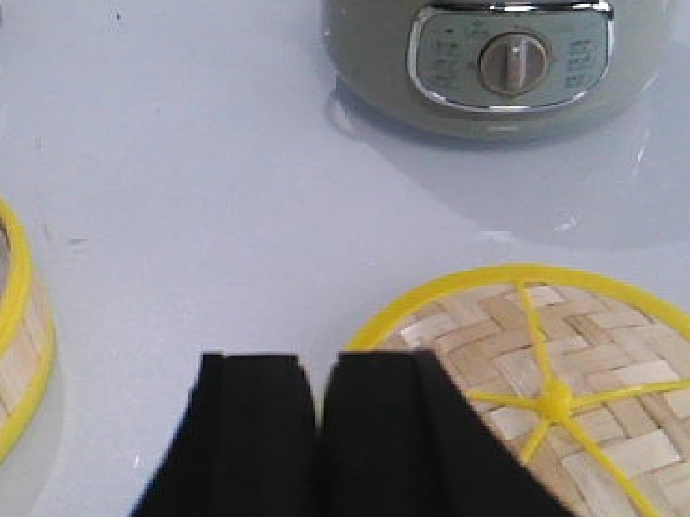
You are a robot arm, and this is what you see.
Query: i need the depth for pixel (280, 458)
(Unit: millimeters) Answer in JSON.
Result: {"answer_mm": 99}
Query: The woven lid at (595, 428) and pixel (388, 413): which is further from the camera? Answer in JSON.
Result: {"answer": "woven lid at (595, 428)"}
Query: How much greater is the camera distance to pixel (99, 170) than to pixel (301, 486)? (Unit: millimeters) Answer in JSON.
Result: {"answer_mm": 510}
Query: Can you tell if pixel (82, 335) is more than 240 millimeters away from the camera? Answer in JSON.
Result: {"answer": true}
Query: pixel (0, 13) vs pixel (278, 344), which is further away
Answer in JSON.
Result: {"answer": "pixel (0, 13)"}
